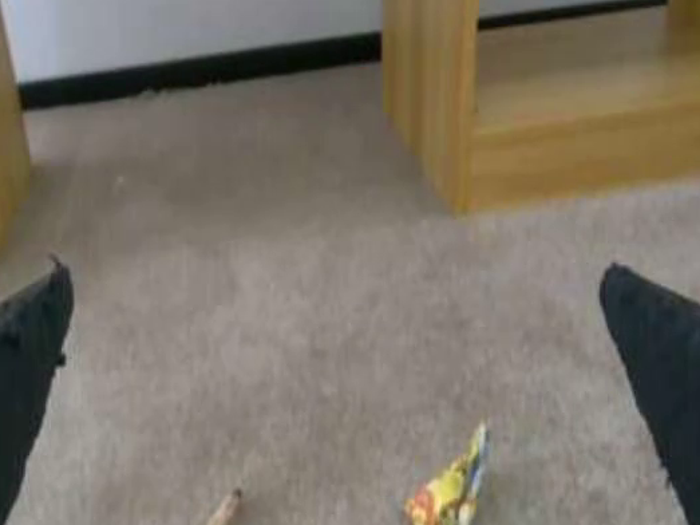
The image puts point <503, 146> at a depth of 0.896 m.
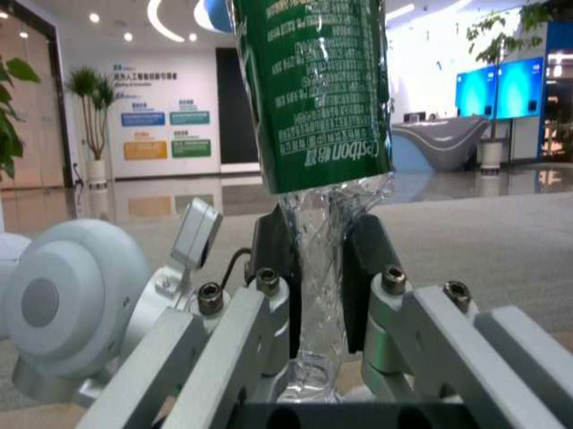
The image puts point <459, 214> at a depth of 2.582 m.
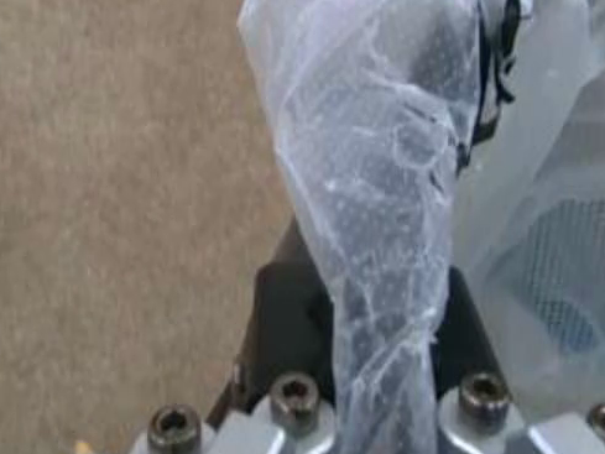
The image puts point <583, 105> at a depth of 0.165 m.
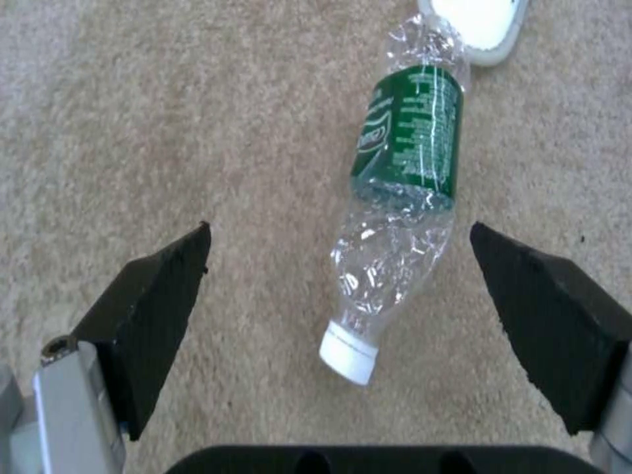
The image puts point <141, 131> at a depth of 0.263 m.
